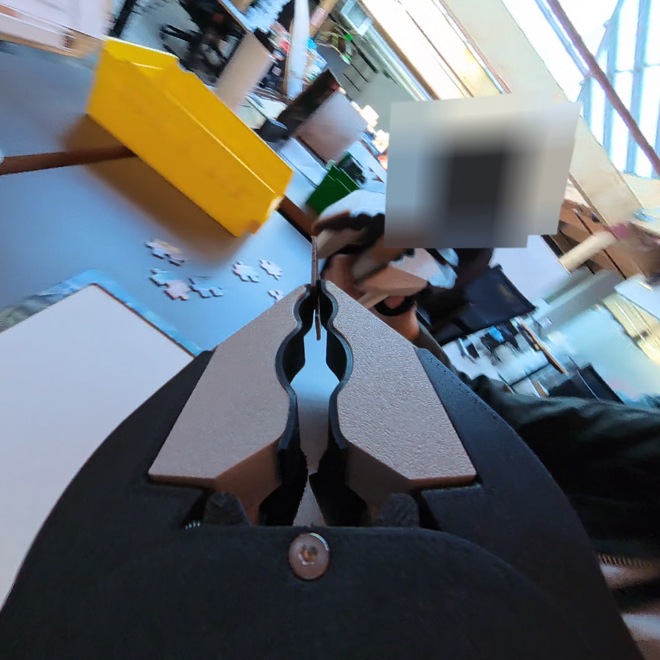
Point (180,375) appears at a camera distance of 3.4 in.
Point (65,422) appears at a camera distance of 8.9 in.
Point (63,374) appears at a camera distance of 9.5 in.
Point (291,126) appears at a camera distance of 47.0 in.
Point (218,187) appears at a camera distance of 19.8 in.
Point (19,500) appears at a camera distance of 7.4 in.
